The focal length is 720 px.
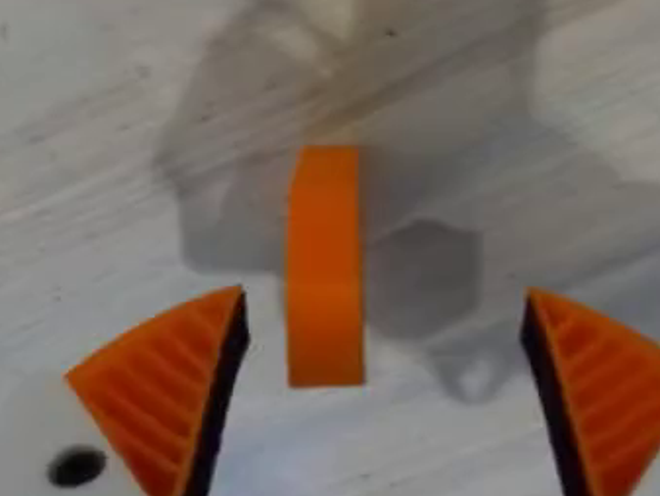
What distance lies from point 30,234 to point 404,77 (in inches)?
5.72

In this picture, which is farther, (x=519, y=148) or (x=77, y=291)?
(x=77, y=291)

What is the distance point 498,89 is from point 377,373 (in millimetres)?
118

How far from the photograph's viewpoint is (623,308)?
26.6 centimetres

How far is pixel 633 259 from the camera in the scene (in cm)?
25.9

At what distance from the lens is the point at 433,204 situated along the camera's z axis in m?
0.255

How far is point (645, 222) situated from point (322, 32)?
0.132m

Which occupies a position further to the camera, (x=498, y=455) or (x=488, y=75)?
(x=498, y=455)

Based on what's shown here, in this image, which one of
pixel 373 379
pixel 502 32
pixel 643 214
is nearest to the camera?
pixel 502 32

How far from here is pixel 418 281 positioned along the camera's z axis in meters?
0.266

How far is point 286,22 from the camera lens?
0.765ft

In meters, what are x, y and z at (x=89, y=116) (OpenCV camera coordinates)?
(-0.081, -0.044, 0.248)

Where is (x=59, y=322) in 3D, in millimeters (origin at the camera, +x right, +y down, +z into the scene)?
(-103, 29, 279)

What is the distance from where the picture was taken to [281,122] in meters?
0.246

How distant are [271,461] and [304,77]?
16.0 centimetres

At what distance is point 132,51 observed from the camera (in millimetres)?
239

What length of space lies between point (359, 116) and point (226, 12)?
5.4cm

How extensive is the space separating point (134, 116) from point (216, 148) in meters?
0.029

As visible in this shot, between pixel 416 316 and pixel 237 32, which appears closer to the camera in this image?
pixel 237 32

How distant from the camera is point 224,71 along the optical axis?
0.240 m

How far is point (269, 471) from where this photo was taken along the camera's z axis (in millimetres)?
303

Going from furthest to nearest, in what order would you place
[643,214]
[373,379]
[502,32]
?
[373,379] → [643,214] → [502,32]

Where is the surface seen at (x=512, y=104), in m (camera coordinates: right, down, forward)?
(0.061, -0.048, 0.239)
